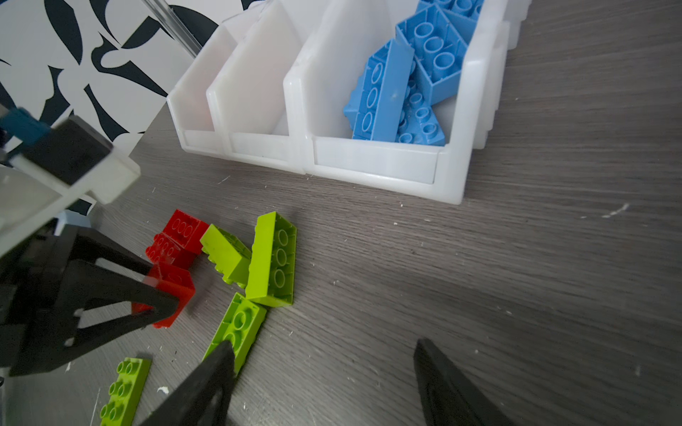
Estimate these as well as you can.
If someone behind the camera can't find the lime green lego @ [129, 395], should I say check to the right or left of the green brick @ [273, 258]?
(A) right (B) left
(B)
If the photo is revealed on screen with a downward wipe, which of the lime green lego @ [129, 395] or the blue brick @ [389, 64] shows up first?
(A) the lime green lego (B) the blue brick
(B)
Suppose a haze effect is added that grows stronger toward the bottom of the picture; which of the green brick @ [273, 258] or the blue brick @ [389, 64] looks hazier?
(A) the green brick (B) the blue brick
(A)
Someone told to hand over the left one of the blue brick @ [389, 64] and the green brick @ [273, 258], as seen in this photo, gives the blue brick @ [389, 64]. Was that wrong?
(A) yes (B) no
(A)
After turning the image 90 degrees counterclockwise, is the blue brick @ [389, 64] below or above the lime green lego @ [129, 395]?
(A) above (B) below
(A)
